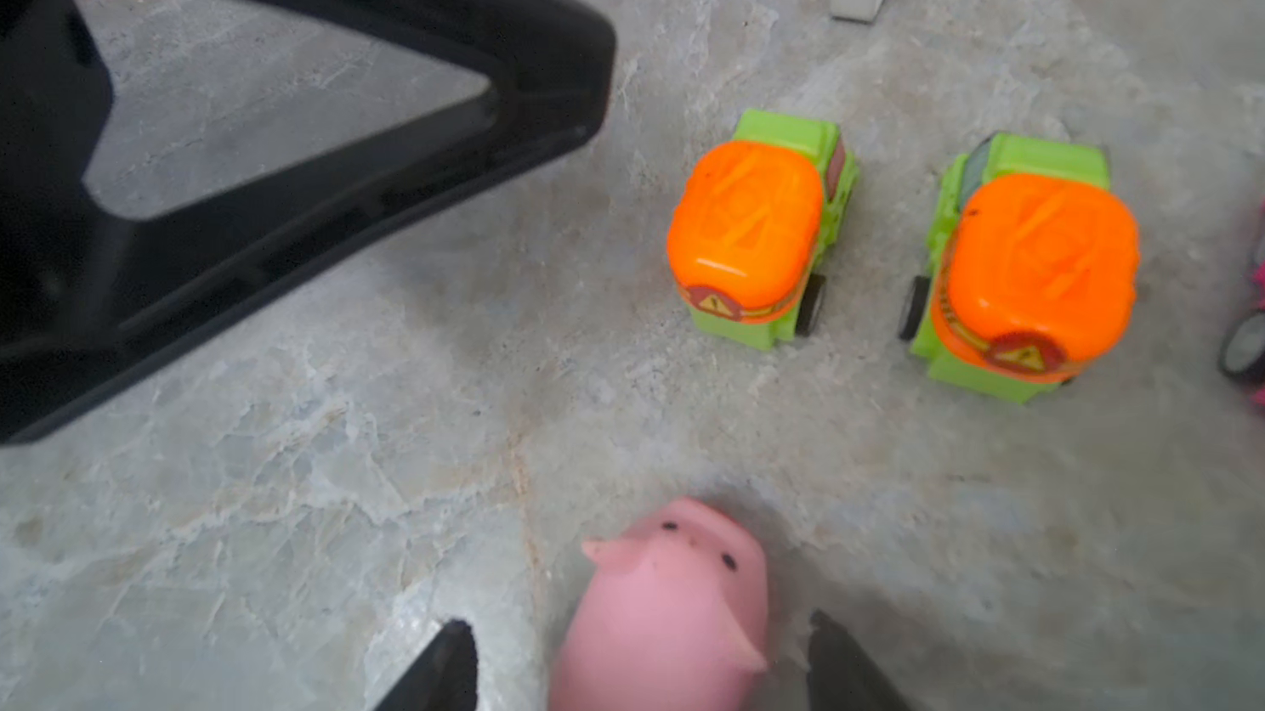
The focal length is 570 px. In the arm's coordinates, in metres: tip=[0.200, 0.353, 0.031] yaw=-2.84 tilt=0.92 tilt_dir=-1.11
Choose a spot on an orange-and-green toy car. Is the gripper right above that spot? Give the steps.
Orange-and-green toy car: at (1021, 297)
Spot straight below the gripper: (634, 653)
Offset right in the picture ≈ 0.063 m
Offset up in the picture ≈ 0.045 m
Picture right, in the arm's axes = (cos(yaw), sin(yaw)) = (cos(-2.84), sin(-2.84)) = (-0.955, -0.297)
Picture up, in the arm's axes = (-sin(yaw), cos(yaw)) = (0.297, -0.955)
Move = offset right × picture right + offset up × picture up = 0.063 × (-0.955, -0.297) + 0.045 × (0.297, -0.955) = (-0.047, -0.062) m
Target = tip + move = (0.200, 0.353) + (-0.047, -0.062) = (0.153, 0.291) m
Length of the move = √((-0.047)² + (-0.062)²) = 0.078 m
Lined up (within 0.02 m)? 0.078 ≥ 0.02, so no
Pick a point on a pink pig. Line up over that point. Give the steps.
Pink pig: at (659, 665)
Spot straight below the gripper: (634, 653)
Offset right in the picture ≈ 0.005 m
Offset up in the picture ≈ -0.001 m
Picture right, in the arm's axes = (cos(yaw), sin(yaw)) = (cos(-2.84), sin(-2.84)) = (-0.955, -0.297)
Picture up, in the arm's axes = (-sin(yaw), cos(yaw)) = (0.297, -0.955)
Move = offset right × picture right + offset up × picture up = 0.005 × (-0.955, -0.297) + (-0.001) × (0.297, -0.955) = (-0.005, -0.001) m
Target = tip + move = (0.200, 0.353) + (-0.005, -0.001) = (0.195, 0.352) m
Length of the move = √((-0.005)² + (-0.001)²) = 0.005 m
Lined up already (within 0.02 m)? 0.005 < 0.02, so yes
